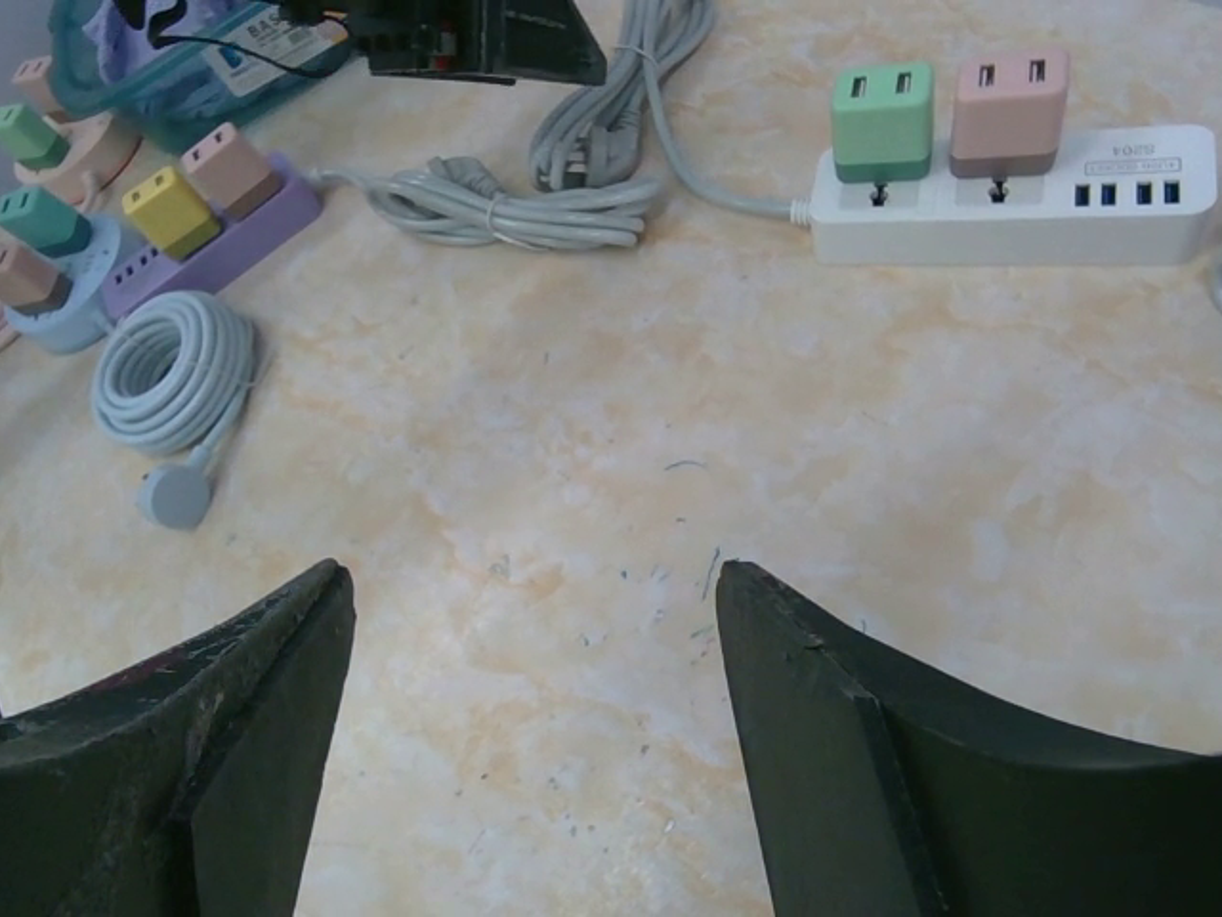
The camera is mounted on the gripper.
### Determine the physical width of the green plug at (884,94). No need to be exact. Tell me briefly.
The green plug at (884,94): about 0.04 metres.

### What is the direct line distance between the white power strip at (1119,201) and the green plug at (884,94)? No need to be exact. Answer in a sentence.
I'd say 0.11 metres.

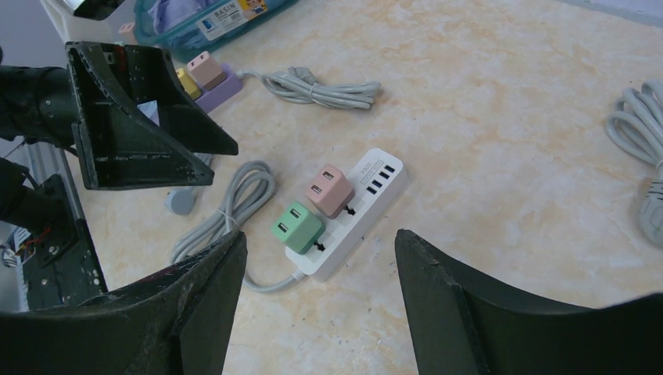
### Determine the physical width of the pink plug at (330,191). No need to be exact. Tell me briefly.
The pink plug at (330,191): about 0.04 metres.

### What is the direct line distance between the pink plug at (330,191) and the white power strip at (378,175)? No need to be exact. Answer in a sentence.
I'd say 0.07 metres.

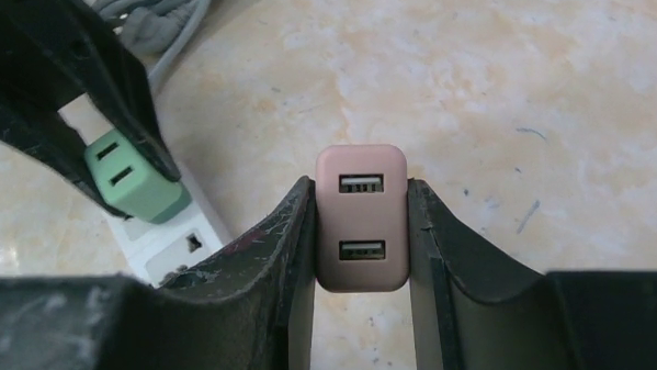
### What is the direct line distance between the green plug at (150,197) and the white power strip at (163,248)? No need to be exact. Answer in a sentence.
I'd say 0.04 metres.

